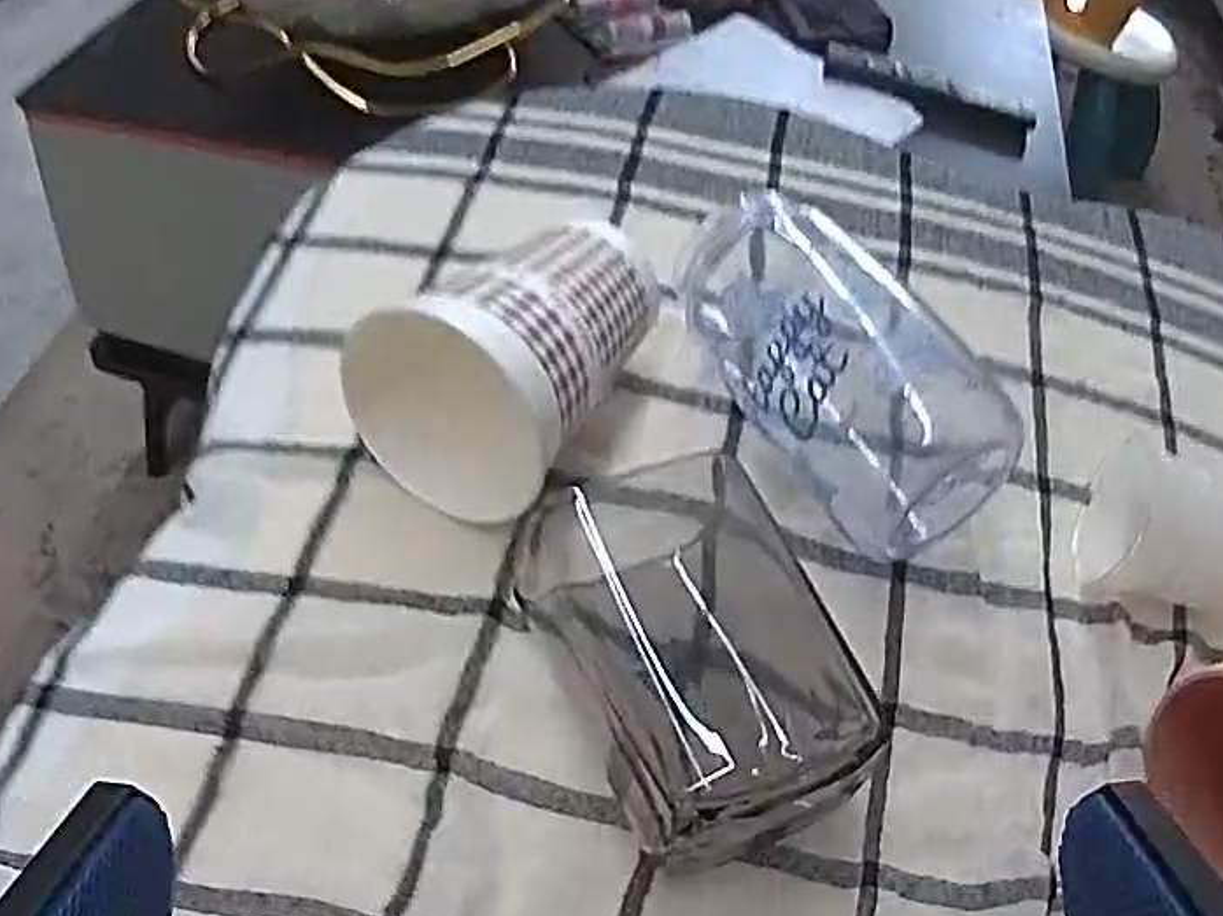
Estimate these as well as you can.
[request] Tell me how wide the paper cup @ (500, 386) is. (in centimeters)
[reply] 6.1cm
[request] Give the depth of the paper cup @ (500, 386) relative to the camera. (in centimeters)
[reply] 28.9cm
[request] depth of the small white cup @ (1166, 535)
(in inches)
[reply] 12.4in
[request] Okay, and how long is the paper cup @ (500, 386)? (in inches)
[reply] 4.0in
